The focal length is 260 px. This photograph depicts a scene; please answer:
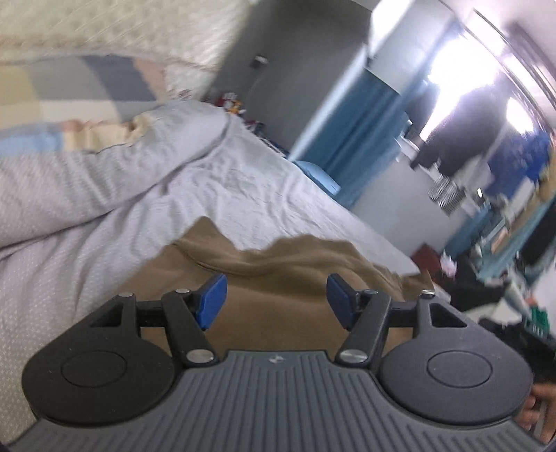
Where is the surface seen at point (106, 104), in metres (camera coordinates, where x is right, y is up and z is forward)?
(-0.357, 0.240, 0.418)

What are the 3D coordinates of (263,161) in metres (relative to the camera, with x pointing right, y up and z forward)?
(-0.045, 0.185, 0.802)

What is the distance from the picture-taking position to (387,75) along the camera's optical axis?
73.22 inches

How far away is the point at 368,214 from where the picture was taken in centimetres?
244.8

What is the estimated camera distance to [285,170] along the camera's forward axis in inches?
32.55

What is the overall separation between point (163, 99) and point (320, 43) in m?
1.091

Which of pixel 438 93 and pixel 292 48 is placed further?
pixel 438 93

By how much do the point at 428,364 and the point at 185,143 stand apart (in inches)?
20.16

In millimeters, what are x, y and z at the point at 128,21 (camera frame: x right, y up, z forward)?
(-409, 543, 469)

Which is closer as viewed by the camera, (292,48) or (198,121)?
(198,121)

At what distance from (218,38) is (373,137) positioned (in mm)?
1590

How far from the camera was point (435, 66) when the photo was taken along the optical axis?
1.676 meters

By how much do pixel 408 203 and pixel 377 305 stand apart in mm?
2534

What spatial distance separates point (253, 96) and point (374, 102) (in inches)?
46.13

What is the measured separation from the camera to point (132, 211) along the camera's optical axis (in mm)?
350

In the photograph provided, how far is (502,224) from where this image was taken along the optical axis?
1.336m

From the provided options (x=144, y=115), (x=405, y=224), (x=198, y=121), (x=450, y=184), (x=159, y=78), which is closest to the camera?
(x=144, y=115)

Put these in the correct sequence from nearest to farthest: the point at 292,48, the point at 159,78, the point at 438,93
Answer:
the point at 159,78 < the point at 292,48 < the point at 438,93

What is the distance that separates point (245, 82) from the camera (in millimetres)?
1406

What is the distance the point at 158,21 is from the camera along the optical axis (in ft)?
1.840

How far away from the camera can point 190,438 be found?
0.035 m

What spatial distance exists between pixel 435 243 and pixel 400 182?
78.9cm

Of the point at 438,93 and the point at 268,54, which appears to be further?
the point at 438,93
